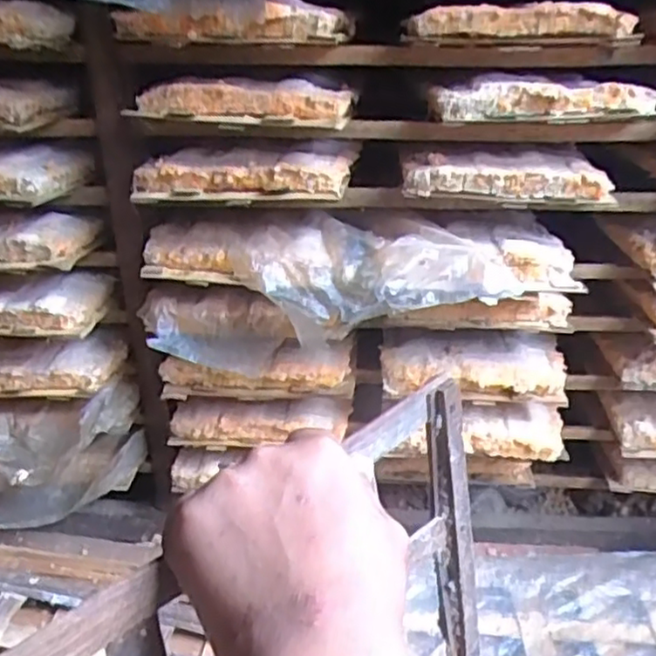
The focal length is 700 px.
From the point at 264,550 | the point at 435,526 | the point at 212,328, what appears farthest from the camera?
the point at 212,328

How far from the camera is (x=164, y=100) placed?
725mm

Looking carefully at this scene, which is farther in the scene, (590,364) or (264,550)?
(590,364)

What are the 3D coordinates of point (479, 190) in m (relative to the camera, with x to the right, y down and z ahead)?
(0.162, -0.147, 0.748)

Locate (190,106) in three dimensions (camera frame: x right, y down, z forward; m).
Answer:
(-0.143, -0.230, 0.727)

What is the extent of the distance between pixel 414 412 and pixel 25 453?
0.66m

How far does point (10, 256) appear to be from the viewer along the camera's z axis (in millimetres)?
781

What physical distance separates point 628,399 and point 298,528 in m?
0.77

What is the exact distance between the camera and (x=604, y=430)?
91.9cm

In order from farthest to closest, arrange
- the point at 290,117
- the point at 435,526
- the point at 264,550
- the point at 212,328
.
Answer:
1. the point at 212,328
2. the point at 290,117
3. the point at 435,526
4. the point at 264,550

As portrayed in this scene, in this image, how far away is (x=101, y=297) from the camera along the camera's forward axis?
2.854ft

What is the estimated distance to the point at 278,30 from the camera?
0.70 meters

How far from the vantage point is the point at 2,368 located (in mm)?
850

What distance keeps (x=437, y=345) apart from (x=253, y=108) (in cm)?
36.5

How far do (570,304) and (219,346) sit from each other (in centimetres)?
40.9

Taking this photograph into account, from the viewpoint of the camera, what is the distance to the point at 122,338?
0.91 m

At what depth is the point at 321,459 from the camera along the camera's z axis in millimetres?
270

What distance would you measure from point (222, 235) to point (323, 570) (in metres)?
0.62

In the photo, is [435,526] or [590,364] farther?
[590,364]

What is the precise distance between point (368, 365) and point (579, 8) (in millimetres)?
470

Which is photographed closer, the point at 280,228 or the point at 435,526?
the point at 435,526

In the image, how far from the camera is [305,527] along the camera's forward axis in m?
0.24

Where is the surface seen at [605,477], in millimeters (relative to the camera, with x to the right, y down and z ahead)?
(372, 201, 935)
